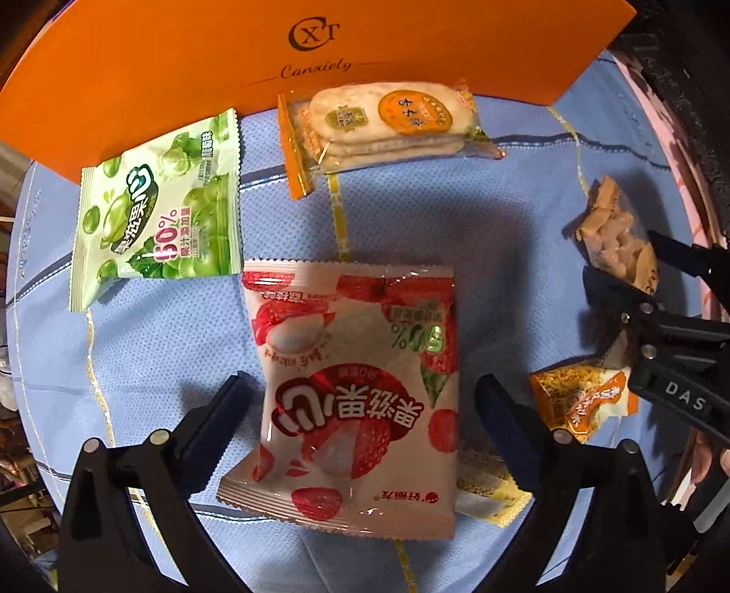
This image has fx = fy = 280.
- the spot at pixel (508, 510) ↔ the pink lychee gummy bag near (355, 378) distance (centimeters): 11.4
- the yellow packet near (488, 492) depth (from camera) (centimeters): 10.1
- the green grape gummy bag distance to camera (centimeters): 9.5
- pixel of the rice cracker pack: (388, 123)
